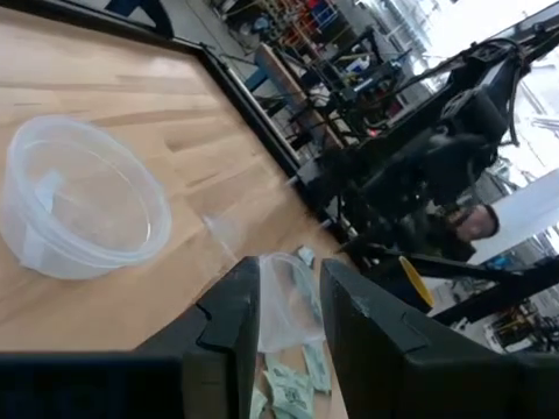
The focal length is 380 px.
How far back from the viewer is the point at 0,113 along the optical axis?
26.2cm

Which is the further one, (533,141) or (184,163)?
(533,141)

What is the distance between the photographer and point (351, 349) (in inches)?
3.23

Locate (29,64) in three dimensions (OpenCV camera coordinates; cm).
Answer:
(-22.0, -12.7, 31.9)

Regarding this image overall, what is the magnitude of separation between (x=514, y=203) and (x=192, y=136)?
3767 mm

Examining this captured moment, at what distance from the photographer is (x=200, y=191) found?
0.438 m

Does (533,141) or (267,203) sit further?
(533,141)

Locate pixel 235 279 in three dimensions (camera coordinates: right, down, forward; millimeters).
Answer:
(-10, 17, 89)

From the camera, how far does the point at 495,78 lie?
1.809 ft

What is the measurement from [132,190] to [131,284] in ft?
0.228

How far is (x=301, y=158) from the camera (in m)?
0.825

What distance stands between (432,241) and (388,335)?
1.848 meters

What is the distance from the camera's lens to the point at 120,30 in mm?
501

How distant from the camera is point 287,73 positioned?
169.1 cm

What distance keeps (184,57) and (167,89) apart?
0.587 feet

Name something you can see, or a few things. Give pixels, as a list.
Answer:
- cup (285, 305)

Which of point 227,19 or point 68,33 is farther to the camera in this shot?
point 227,19

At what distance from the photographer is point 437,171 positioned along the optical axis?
432mm
